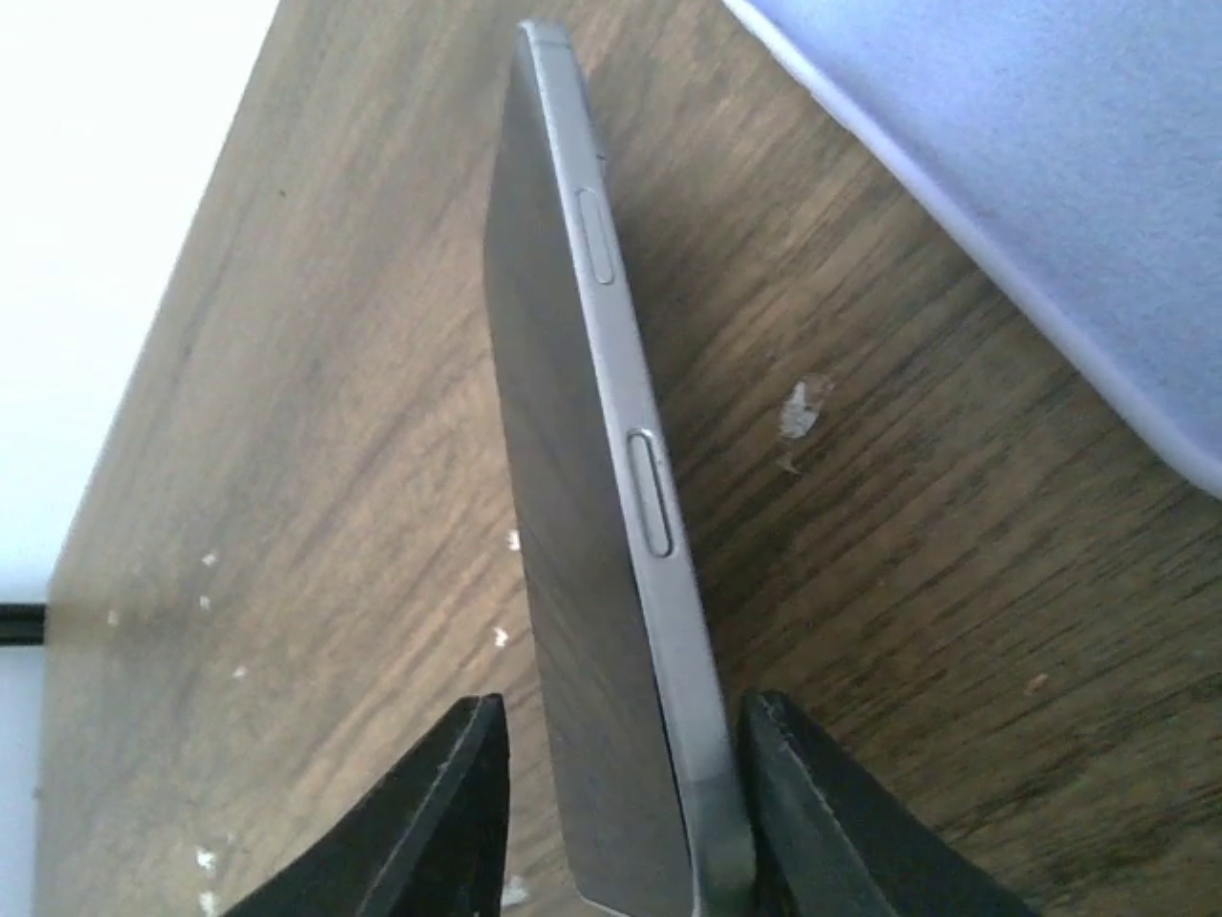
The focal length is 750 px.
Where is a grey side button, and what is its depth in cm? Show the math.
Pixel: (642, 459)
Opposite edges: (636, 430), (663, 557)
Span in the image = sqrt((663 - 636)^2 + (557 - 430)^2) = 130 px
Actual span: about 1.7 cm
Distance from the camera = focal length * actual span / span in the image = 750 * 1.7 / 130 = 9.8 cm
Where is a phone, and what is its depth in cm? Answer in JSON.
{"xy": [655, 826], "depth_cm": 8.9}
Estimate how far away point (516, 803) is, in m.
0.16
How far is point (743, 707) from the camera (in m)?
0.09
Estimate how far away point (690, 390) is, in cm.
14.2
